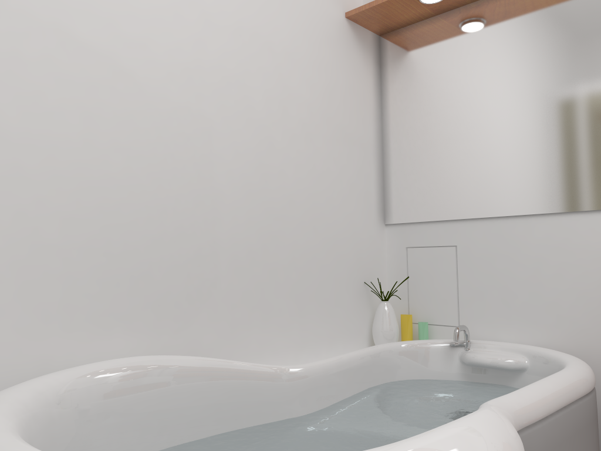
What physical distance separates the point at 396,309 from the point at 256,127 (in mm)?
1061

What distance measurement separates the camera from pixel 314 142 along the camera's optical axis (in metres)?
2.05

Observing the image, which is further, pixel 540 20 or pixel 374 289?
pixel 374 289

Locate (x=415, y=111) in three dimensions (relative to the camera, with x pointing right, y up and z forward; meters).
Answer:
(0.51, 0.50, 2.30)

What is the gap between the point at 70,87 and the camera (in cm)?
134

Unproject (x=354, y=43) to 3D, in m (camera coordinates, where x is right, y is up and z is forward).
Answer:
(0.24, 0.80, 2.29)

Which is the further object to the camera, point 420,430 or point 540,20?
point 540,20

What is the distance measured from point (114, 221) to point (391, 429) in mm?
938

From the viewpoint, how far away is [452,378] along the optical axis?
1.96m

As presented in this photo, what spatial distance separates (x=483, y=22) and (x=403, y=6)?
1.07 ft

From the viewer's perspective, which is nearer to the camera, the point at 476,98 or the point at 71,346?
the point at 71,346

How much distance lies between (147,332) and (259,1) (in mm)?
1207

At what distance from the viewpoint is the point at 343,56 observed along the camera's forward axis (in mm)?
2219

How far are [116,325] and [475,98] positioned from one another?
160cm

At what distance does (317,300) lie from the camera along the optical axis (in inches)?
79.0

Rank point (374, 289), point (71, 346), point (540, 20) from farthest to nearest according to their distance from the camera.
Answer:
point (374, 289), point (540, 20), point (71, 346)

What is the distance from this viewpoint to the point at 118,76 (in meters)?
1.44

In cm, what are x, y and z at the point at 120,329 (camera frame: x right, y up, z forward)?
(-49, -28, 141)

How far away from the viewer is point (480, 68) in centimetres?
210

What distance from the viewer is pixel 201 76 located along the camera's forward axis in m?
1.66

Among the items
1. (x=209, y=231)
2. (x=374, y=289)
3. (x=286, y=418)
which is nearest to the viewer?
(x=286, y=418)

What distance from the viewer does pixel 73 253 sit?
132cm

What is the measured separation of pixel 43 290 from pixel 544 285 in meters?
1.66
